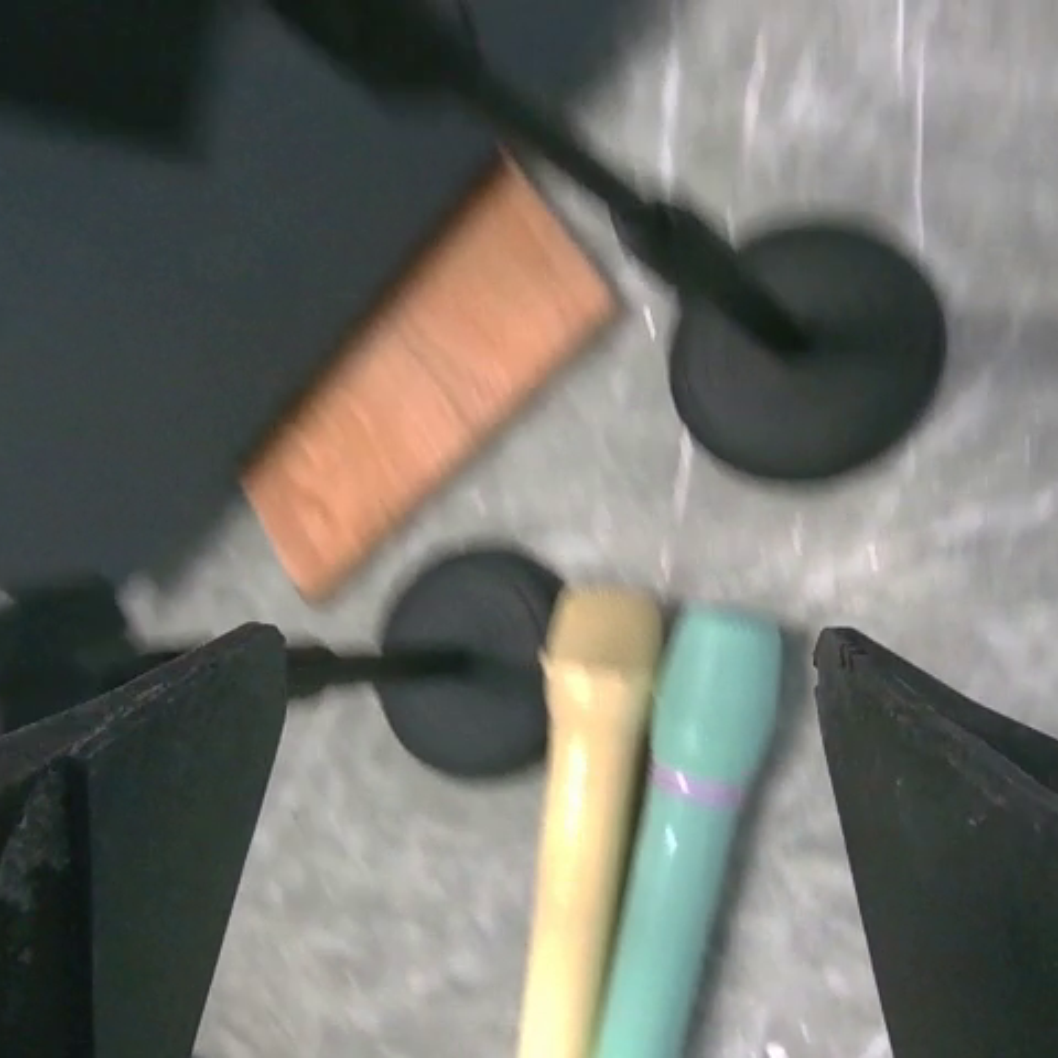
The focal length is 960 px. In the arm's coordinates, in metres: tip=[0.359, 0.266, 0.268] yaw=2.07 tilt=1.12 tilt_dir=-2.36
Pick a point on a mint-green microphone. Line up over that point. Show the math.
Mint-green microphone: pixel (717, 688)
Where the gripper would land: (898, 669)
Gap right in the picture ≈ -0.056 m
Gap up in the picture ≈ -0.007 m
Picture right, in the arm's axes = (cos(yaw), sin(yaw)) = (cos(2.07), sin(2.07)) = (-0.479, 0.878)
Picture up, in the arm's axes = (-sin(yaw), cos(yaw)) = (-0.878, -0.479)
Move = gap right * picture right + gap up * picture up = -0.056 * (-0.479, 0.878) + (-0.007) * (-0.878, -0.479) = (0.033, -0.046) m
New position = tip + move = (0.359, 0.266) + (0.033, -0.046) = (0.392, 0.220) m
Length of the move = sqrt(0.033^2 + (-0.046)^2) = 0.057 m
Lined up before the move (within 0.02 m)? 0.057 >= 0.02, so no
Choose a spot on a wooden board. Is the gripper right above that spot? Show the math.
Wooden board: pixel (503, 303)
Where the gripper would land: (898, 669)
Gap right in the picture ≈ -0.162 m
Gap up in the picture ≈ 0.168 m
Picture right, in the arm's axes = (cos(yaw), sin(yaw)) = (cos(2.07), sin(2.07)) = (-0.479, 0.878)
Picture up, in the arm's axes = (-sin(yaw), cos(yaw)) = (-0.878, -0.479)
Move = gap right * picture right + gap up * picture up = -0.162 * (-0.479, 0.878) + 0.168 * (-0.878, -0.479) = (-0.070, -0.223) m
New position = tip + move = (0.359, 0.266) + (-0.070, -0.223) = (0.289, 0.043) m
Length of the move = sqrt((-0.070)^2 + (-0.223)^2) = 0.234 m
Lined up (within 0.02 m)? 0.234 >= 0.02, so no
